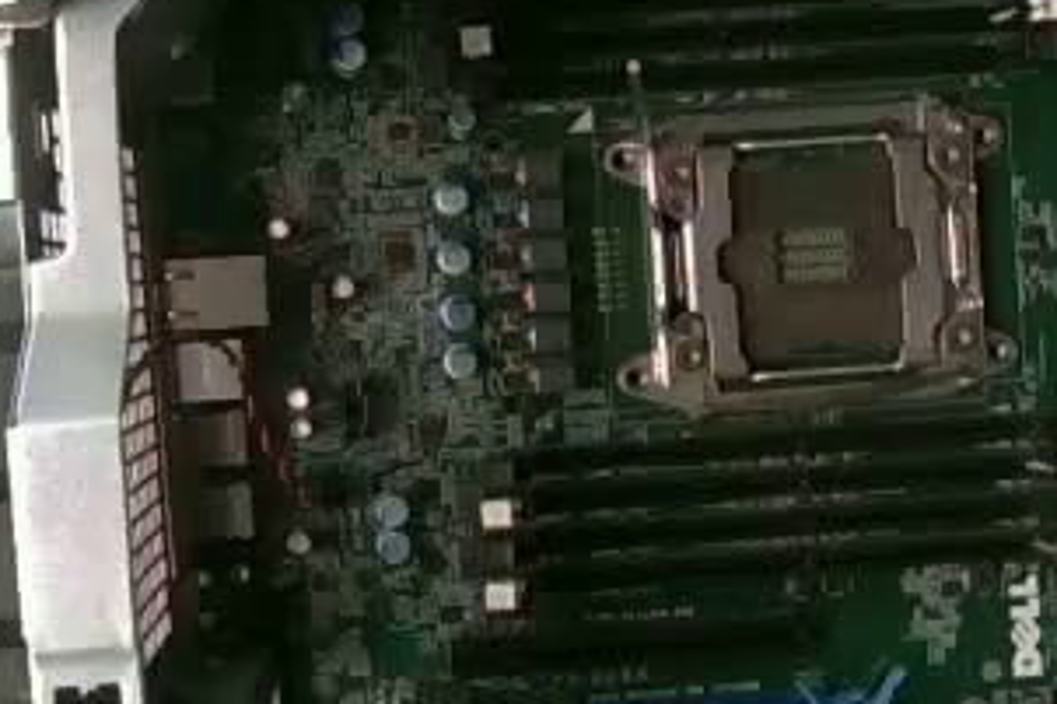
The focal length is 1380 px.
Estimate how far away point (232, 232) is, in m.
0.348
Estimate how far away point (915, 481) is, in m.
0.350
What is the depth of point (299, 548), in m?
0.341
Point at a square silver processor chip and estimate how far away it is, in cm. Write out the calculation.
Location: (817, 267)
Edge pixels: (651, 268), (979, 242)
Size in pixels = sqrt((979 - 651)^2 + (268 - 242)^2) = 329 px
Real size: about 8.4 cm
Distance = focal length * real size / size in pixels = 1380 * 8.4 / 329 = 35.2 cm
